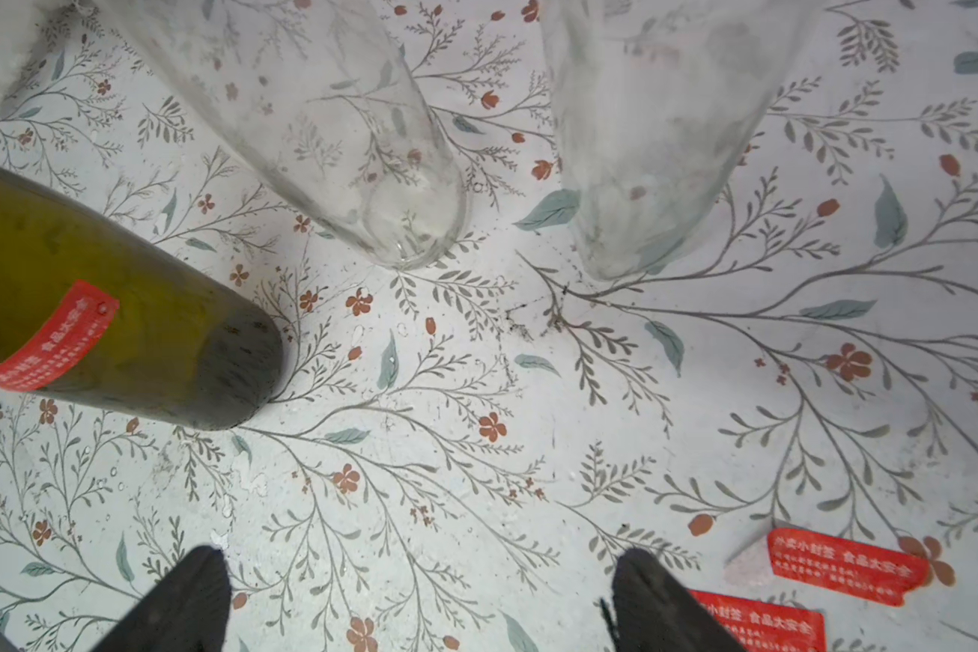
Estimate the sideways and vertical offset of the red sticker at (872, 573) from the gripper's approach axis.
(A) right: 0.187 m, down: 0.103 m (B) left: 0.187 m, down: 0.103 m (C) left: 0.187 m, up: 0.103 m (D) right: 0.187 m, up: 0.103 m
A
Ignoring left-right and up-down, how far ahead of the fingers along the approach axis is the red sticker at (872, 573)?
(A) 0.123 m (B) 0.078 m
B
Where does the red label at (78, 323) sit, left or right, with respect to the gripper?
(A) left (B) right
A
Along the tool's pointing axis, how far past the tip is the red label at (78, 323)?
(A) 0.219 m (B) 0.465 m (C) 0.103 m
C
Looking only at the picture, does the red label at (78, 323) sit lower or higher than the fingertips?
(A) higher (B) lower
A
